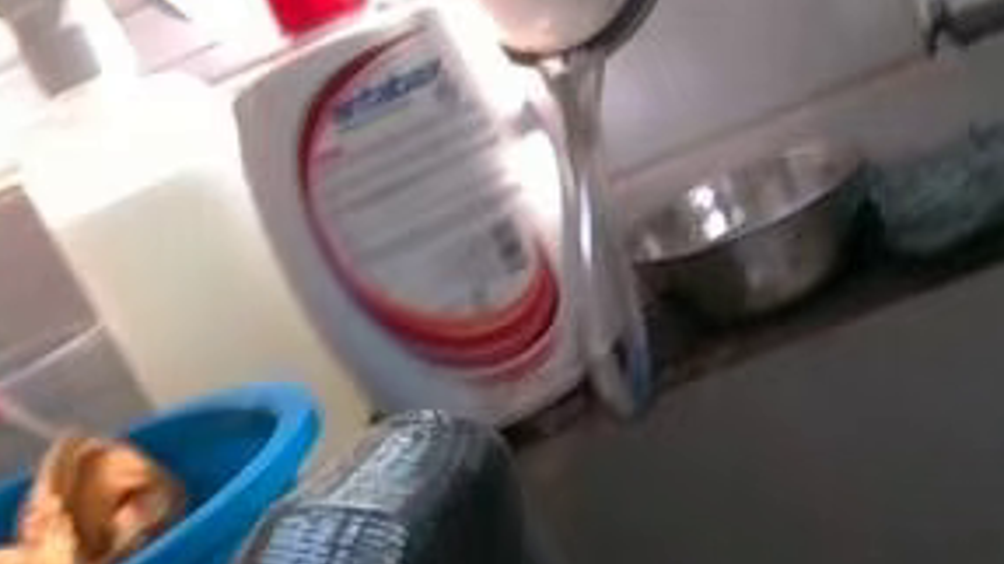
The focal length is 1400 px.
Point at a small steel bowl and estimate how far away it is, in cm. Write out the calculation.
Pixel: (746, 239)
Opposite edges: (644, 275), (863, 202)
Span in pixels = √((863 - 644)² + (275 - 202)²) = 231 px
Actual span ≈ 7.4 cm
Distance from the camera = focal length · actual span / span in pixels = 1400 · 7.4 / 231 = 44.8 cm
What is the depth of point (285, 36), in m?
0.431
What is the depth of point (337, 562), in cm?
7.0
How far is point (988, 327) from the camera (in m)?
0.438
